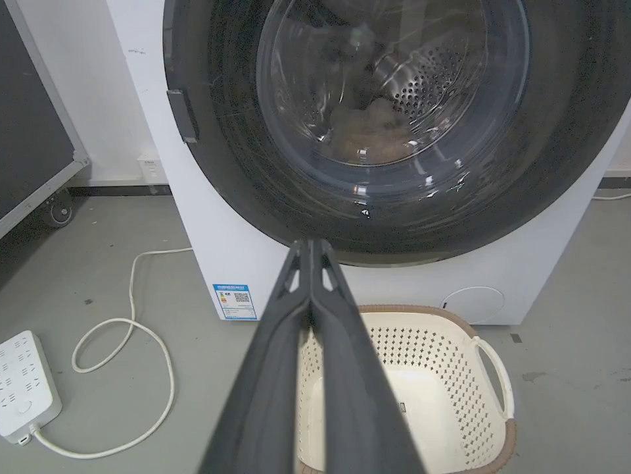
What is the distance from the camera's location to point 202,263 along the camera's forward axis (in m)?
0.575

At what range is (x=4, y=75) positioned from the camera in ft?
2.559

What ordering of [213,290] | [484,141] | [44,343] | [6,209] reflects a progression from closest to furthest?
[484,141] < [213,290] < [44,343] < [6,209]

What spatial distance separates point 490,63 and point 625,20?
121 mm

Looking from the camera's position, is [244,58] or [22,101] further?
[22,101]

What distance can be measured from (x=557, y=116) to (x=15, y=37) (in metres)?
1.228

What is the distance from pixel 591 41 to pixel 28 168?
1218 millimetres

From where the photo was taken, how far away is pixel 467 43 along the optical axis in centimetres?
35.2

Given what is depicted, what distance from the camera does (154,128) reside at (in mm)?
415

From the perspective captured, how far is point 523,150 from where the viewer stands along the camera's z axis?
36.3 centimetres

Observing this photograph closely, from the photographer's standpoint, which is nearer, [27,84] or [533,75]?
[533,75]

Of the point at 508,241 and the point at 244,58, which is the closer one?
the point at 244,58

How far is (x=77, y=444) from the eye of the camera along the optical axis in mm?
542

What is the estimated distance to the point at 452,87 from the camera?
386mm

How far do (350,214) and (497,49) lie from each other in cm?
26.0

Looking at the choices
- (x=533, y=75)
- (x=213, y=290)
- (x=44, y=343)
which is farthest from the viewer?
(x=44, y=343)

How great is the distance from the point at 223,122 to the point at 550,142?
0.378 meters

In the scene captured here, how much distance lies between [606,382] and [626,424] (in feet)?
0.240

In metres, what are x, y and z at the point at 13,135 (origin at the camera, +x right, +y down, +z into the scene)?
(-0.810, -0.270, 0.819)

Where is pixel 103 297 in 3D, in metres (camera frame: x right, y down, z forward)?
(-0.534, 0.152, 0.801)

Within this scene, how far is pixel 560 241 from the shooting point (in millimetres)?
490

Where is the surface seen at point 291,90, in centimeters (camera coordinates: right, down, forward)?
(-3.1, -18.6, 40.3)

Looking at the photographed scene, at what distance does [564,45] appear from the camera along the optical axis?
298 millimetres
